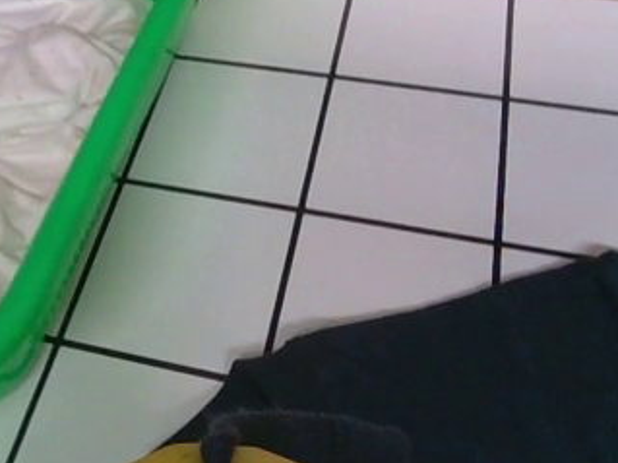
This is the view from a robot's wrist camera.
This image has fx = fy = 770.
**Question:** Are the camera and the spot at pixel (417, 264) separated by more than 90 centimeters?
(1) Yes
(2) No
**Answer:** 2

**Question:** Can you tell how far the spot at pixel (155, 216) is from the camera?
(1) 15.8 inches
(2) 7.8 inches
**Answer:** 1

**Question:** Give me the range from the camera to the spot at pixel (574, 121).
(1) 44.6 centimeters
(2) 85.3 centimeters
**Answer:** 1

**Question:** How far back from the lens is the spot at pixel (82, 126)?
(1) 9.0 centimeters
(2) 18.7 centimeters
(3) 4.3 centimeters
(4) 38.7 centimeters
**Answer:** 4

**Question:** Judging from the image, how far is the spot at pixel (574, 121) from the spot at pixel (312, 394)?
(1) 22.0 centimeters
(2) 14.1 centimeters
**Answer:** 1

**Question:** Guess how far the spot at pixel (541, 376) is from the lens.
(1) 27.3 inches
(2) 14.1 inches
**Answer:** 2

